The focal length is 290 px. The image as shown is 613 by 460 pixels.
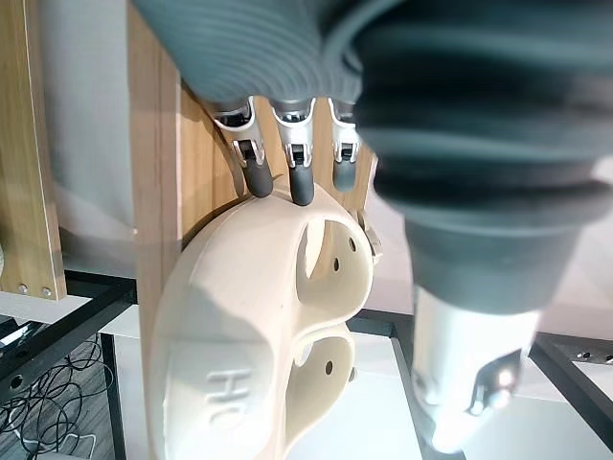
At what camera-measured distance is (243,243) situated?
0.10 m

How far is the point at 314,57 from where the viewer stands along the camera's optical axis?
0.210ft

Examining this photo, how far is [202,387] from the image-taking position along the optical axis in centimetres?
7.8

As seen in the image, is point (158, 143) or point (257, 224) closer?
point (158, 143)

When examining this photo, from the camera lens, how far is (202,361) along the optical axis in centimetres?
8.0

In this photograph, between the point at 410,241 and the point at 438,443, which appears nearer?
the point at 410,241

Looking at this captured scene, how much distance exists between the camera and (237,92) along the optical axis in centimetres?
8.0

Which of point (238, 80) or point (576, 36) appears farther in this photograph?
point (238, 80)

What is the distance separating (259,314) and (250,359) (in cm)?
1.3

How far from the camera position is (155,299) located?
0.10 m

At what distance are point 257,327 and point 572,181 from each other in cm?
8.2

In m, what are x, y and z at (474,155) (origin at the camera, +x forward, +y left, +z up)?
(0.049, -0.027, 0.014)

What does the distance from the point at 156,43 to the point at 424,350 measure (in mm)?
97

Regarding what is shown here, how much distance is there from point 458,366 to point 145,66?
4.22 inches

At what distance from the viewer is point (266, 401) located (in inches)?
3.38

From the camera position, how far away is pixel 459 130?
0.155ft

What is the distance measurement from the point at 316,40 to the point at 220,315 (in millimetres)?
74

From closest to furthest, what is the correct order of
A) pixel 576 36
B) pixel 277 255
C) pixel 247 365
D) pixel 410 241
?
pixel 576 36
pixel 410 241
pixel 247 365
pixel 277 255

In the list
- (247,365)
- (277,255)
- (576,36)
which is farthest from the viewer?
(277,255)

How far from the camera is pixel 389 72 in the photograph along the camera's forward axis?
50 millimetres

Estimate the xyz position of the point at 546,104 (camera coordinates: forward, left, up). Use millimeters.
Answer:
(45, -36, 21)

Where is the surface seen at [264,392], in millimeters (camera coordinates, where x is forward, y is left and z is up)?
(85, 15, -46)
